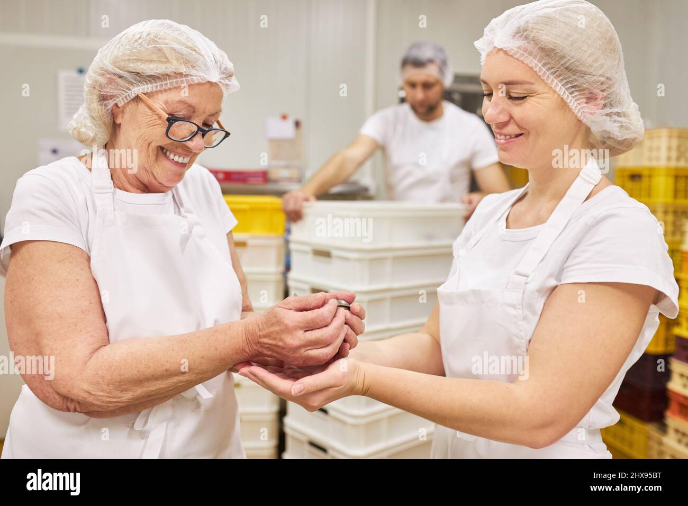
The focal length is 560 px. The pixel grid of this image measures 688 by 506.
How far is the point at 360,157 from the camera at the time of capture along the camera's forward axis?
8.93 feet

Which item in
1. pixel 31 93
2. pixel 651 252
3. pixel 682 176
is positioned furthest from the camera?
pixel 682 176

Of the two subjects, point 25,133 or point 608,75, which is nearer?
point 608,75

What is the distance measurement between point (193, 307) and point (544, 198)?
779 millimetres

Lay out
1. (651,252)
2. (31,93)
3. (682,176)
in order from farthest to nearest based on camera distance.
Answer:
(682,176) > (31,93) > (651,252)

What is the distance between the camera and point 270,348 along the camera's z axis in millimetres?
1078

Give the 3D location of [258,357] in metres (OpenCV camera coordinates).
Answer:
(-0.17, 0.21, 1.11)

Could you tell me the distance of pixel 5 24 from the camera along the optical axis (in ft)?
8.32

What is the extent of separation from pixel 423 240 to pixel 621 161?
4.62 ft

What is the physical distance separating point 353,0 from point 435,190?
160cm

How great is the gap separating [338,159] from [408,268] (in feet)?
2.90

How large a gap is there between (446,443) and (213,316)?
632mm

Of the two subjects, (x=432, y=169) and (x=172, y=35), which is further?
(x=432, y=169)

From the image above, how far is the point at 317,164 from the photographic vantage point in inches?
137

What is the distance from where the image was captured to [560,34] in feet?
3.43

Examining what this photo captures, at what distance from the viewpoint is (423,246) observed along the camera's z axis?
1956mm

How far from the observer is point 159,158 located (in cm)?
110

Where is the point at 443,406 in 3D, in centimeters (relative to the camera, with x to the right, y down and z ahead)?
(19, 29, 105)

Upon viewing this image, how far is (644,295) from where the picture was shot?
1.00 meters

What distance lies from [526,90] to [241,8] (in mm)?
1282

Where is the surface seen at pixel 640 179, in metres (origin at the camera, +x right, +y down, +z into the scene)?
(1.42, -0.35, 2.66)

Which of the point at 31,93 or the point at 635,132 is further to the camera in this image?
the point at 31,93

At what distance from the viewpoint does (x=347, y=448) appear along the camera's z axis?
1913 mm
